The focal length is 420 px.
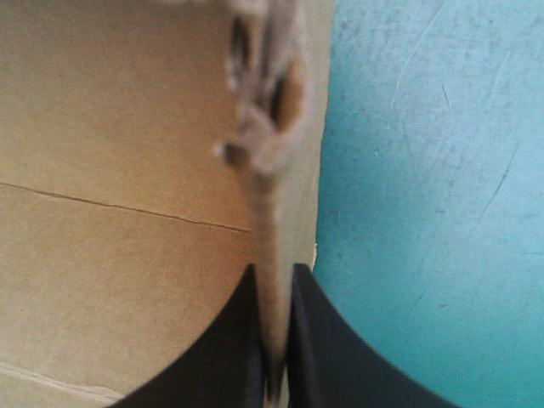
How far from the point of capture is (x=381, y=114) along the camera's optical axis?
0.24 m

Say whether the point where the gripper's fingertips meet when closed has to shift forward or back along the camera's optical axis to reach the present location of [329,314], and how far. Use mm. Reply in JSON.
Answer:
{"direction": "back", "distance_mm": 32}

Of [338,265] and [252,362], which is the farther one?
[338,265]

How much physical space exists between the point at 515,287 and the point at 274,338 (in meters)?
0.19

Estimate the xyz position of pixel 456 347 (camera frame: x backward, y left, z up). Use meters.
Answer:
(-0.245, -0.107, -0.094)

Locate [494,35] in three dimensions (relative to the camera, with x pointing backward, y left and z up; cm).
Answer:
(-22.2, -11.7, 7.8)

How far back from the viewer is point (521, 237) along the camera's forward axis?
231mm

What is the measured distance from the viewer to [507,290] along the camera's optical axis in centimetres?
23.6

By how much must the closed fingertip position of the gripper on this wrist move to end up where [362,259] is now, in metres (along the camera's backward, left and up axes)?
(-0.128, -0.053, -0.013)

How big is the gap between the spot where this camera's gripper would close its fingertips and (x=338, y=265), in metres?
0.14

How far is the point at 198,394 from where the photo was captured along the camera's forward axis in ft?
0.20

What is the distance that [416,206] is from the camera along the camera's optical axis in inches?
9.46

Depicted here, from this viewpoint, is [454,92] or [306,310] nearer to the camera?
[306,310]

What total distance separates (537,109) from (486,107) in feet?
0.08

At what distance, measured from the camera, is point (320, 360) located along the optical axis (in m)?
0.07

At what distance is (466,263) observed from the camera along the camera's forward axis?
0.24 m

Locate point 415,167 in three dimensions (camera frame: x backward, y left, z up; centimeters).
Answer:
(-23.8, -8.1, 0.9)

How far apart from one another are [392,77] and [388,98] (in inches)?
0.44

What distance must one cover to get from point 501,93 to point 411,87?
4.5 centimetres

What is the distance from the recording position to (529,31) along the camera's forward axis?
0.22 meters

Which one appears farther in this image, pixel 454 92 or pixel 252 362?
pixel 454 92

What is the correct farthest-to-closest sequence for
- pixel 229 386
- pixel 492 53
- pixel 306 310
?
pixel 492 53
pixel 306 310
pixel 229 386

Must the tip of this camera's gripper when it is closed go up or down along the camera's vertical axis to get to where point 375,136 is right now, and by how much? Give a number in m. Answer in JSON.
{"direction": "up", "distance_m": 0.060}

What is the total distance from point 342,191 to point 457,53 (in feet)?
0.32

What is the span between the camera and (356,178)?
246 mm

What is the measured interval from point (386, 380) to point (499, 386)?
0.23 m

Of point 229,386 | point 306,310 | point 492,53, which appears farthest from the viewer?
point 492,53
